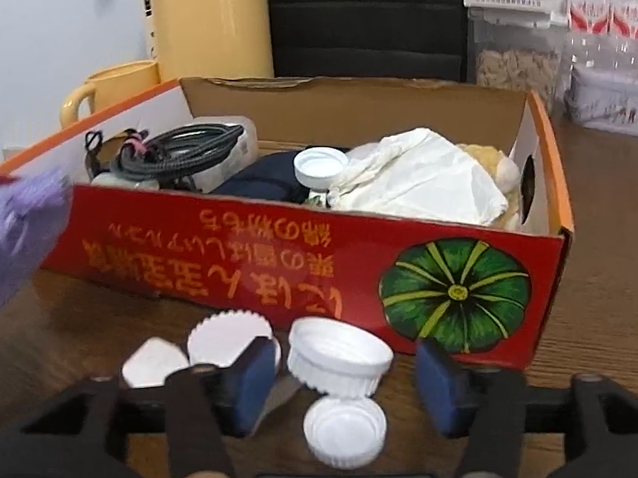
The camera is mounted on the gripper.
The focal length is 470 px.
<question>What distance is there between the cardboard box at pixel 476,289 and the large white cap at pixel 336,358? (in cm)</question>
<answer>6cm</answer>
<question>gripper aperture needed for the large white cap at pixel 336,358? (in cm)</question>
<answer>3cm</answer>
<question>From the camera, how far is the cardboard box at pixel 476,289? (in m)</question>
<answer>0.17m</answer>
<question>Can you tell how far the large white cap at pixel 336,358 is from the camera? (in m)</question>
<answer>0.15m</answer>
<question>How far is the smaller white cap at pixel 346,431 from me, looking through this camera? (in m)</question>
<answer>0.15m</answer>
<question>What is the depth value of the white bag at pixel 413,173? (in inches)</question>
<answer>9in</answer>
